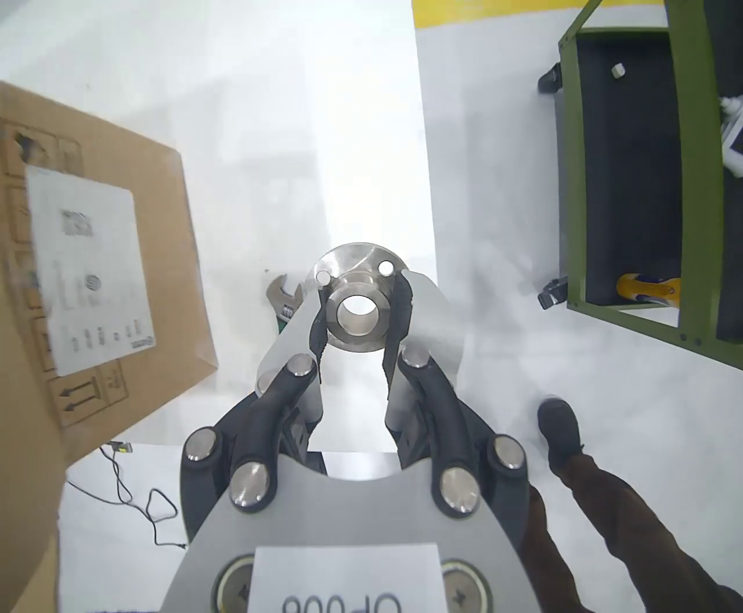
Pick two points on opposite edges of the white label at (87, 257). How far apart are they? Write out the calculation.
Physical span ~ 13.1 cm
Edges: (75, 175), (104, 361)
Span in the image = sqrt((104 - 75)**2 + (361 - 175)**2) = 188 px
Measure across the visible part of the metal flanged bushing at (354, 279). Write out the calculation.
Physical span ~ 5.0 cm
Edges: (336, 346), (365, 243)
Span in the image = sqrt((365 - 336)**2 + (346 - 243)**2) = 107 px
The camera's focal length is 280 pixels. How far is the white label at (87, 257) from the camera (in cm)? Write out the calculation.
Depth = focal length * physical span / span in the image = 280 * 13.1 / 188 = 19.5 cm
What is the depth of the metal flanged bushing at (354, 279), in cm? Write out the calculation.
Depth = focal length * physical span / span in the image = 280 * 5.0 / 107 = 13.1 cm
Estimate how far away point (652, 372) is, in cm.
78.8
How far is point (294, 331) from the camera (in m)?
0.10
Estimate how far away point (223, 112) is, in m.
0.26
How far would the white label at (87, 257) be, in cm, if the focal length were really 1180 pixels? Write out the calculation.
Depth = focal length * physical span / span in the image = 1180 * 13.1 / 188 = 82.2 cm
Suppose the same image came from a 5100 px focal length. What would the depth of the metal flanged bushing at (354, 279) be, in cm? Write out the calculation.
Depth = focal length * physical span / span in the image = 5100 * 5.0 / 107 = 238.3 cm
